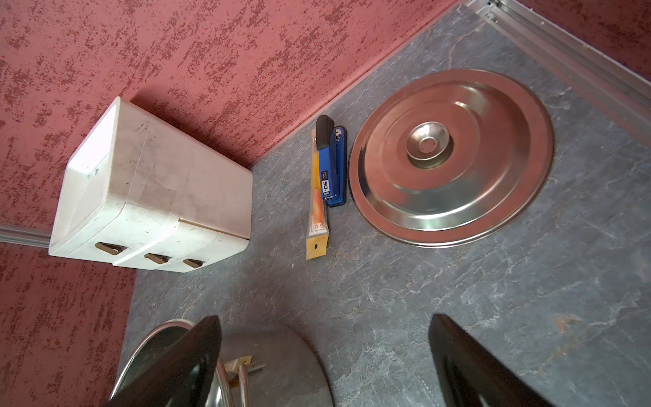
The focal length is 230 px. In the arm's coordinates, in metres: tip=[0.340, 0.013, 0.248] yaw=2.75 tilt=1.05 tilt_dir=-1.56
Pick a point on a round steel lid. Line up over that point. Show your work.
Round steel lid: at (451, 156)
Spot straight below the gripper: (435, 324)
Error right in the picture ≈ 0.061 m
Error up in the picture ≈ 0.188 m
Picture right, in the arm's axes = (cos(yaw), sin(yaw)) = (cos(2.75), sin(2.75)) = (-0.924, 0.382)
Picture up, in the arm's axes = (-sin(yaw), cos(yaw)) = (-0.382, -0.924)
Move = error right * picture right + error up * picture up = 0.061 * (-0.924, 0.382) + 0.188 * (-0.382, -0.924) = (-0.128, -0.150) m
Goal = tip + move = (0.340, 0.013) + (-0.128, -0.150) = (0.212, -0.137) m
Distance to move = sqrt((-0.128)^2 + (-0.150)^2) = 0.197 m
Lined up to begin with (within 0.02 m)? 0.197 >= 0.02, so no
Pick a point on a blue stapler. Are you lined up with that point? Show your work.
Blue stapler: at (331, 136)
Spot straight below the gripper: (435, 324)
Error right in the picture ≈ -0.105 m
Error up in the picture ≈ 0.273 m
Picture right, in the arm's axes = (cos(yaw), sin(yaw)) = (cos(2.75), sin(2.75)) = (-0.924, 0.382)
Picture up, in the arm's axes = (-sin(yaw), cos(yaw)) = (-0.382, -0.924)
Move = error right * picture right + error up * picture up = -0.105 * (-0.924, 0.382) + 0.273 * (-0.382, -0.924) = (-0.007, -0.292) m
Goal = tip + move = (0.340, 0.013) + (-0.007, -0.292) = (0.333, -0.279) m
Distance to move = sqrt((-0.007)^2 + (-0.292)^2) = 0.292 m
Lined up (within 0.02 m)? 0.292 >= 0.02, so no
